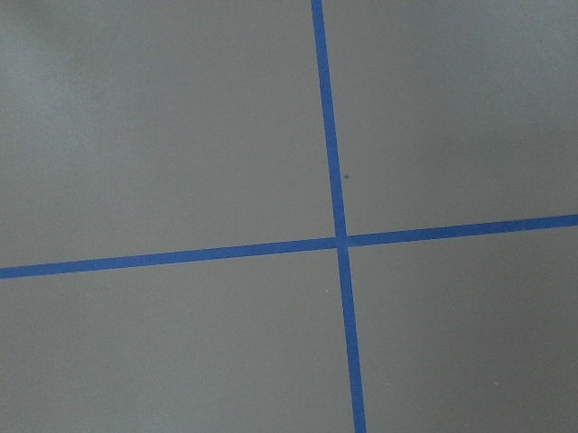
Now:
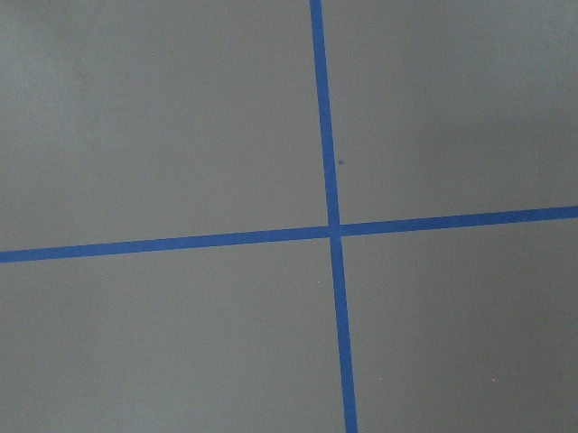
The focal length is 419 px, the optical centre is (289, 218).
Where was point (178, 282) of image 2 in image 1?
[192, 293]
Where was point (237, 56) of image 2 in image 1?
[246, 77]
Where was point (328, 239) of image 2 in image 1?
[335, 250]
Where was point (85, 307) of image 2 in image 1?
[103, 318]
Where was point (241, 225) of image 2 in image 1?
[252, 237]
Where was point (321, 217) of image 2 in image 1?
[329, 229]
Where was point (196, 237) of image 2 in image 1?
[209, 250]
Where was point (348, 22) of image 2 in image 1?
[351, 43]
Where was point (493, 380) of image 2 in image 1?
[496, 383]
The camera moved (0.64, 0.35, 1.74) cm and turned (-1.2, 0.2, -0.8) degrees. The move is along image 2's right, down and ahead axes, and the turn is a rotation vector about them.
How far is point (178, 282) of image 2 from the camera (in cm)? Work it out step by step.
Match in image 1: (192, 293)
Lens distortion: small
With the camera's turn undone = (192, 293) rotated by (1.2, -0.2, 0.8) degrees = (190, 283)
Disparity in x = 190 - 178 = 12 px
Pixels from centre = 190 - 289 = -99 px
Depth = (focal length · move right - pixels from centre · move ahead) / disparity = (419 · 0.64 - (-99) · 1.74) / 12 = (268.16 - (-172.26)) / 12 = 440.42 / 12 = 36.7 cm
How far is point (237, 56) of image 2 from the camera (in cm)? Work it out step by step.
Match in image 1: (246, 77)
Lens distortion: small
With the camera's turn undone = (246, 77) rotated by (1.2, -0.2, 0.8) degrees = (246, 67)
Disparity in y = 67 - 56 = 11 px
Pixels from centre = 67 - 218 = -151 px
Depth = (focal length · move down - pixels from centre · move ahead) / disparity = (419 · 0.35 - (-151) · 1.74) / 11 = (146.65 - (-262.74)) / 11 = 409.39 / 11 = 37.2 cm
